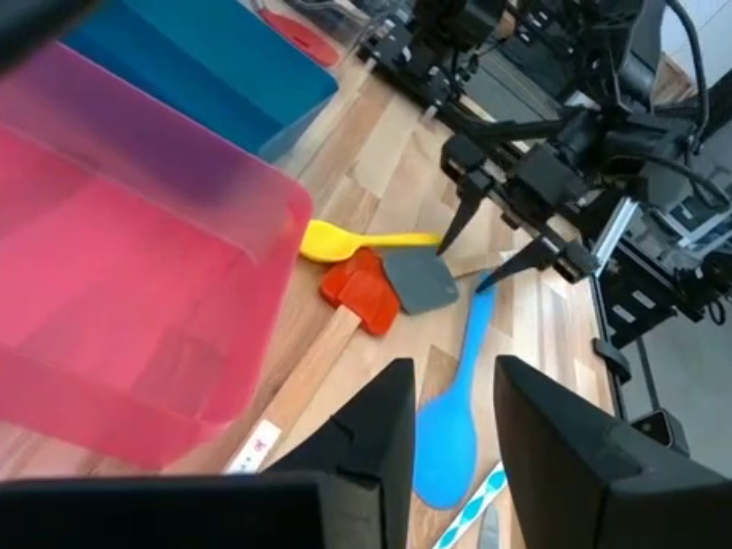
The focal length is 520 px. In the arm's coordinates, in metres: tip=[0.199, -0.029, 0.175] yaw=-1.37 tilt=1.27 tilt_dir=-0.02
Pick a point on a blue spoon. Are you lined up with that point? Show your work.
Blue spoon: at (447, 436)
Going straight down, the gripper lands: below the image
Gap right in the image ~ 0.148 m
Gap up in the image ~ 0.140 m
Image right, in the arm's axes = (cos(yaw), sin(yaw)) = (cos(-1.37), sin(-1.37)) = (0.199, -0.980)
Image up, in the arm's axes = (-sin(yaw), cos(yaw)) = (0.980, 0.199)
Move = gap right * image right + gap up * image up = 0.148 * (0.199, -0.980) + 0.140 * (0.980, 0.199) = (0.167, -0.117) m
Goal = tip + move = (0.199, -0.029) + (0.167, -0.117) = (0.366, -0.146) m
Distance to move = sqrt(0.167**2 + (-0.117)**2) = 0.204 m
Lined up (within 0.02 m)? 0.204 >= 0.02, so no
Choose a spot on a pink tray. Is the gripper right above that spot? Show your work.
Pink tray: at (101, 229)
Going straight down, the gripper lands: below the image
Gap right in the image ~ -0.113 m
Gap up in the image ~ 0.187 m
Image right, in the arm's axes = (cos(yaw), sin(yaw)) = (cos(-1.37), sin(-1.37)) = (0.199, -0.980)
Image up, in the arm's axes = (-sin(yaw), cos(yaw)) = (0.980, 0.199)
Move = gap right * image right + gap up * image up = -0.113 * (0.199, -0.980) + 0.187 * (0.980, 0.199) = (0.161, 0.148) m
Goal = tip + move = (0.199, -0.029) + (0.161, 0.148) = (0.360, 0.119) m
Distance to move = sqrt(0.161**2 + 0.148**2) = 0.219 m
Lined up (within 0.02 m)? 0.219 >= 0.02, so no
